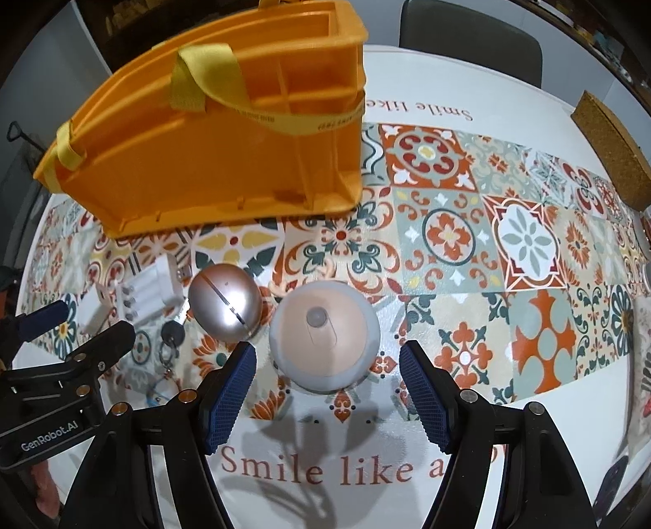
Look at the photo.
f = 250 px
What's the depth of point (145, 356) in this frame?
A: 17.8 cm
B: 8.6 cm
A
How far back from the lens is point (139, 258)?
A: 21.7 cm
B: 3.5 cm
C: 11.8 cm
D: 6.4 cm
A
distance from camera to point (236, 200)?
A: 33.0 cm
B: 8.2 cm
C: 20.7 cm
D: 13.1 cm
C
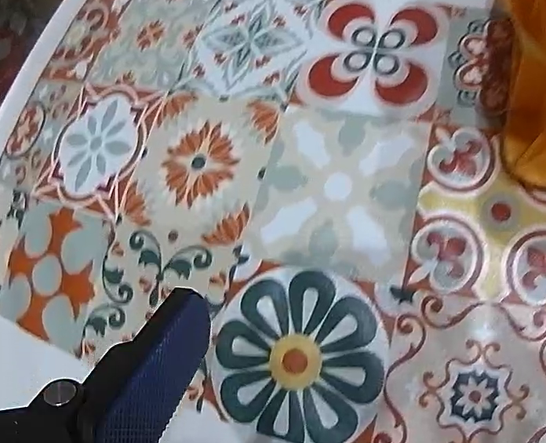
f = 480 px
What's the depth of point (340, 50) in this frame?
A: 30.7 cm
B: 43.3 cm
A
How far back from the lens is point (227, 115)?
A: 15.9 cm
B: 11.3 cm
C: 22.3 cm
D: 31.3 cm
D
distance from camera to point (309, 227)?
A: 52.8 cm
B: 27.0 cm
B
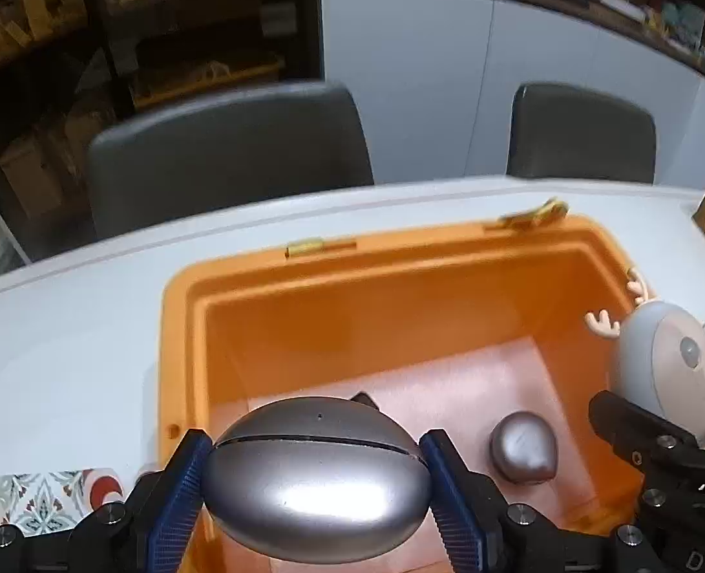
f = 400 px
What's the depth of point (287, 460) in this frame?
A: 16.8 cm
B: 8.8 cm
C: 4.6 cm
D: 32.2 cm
B
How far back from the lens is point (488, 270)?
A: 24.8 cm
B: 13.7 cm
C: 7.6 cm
A
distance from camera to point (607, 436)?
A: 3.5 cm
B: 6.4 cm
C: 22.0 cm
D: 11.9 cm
D
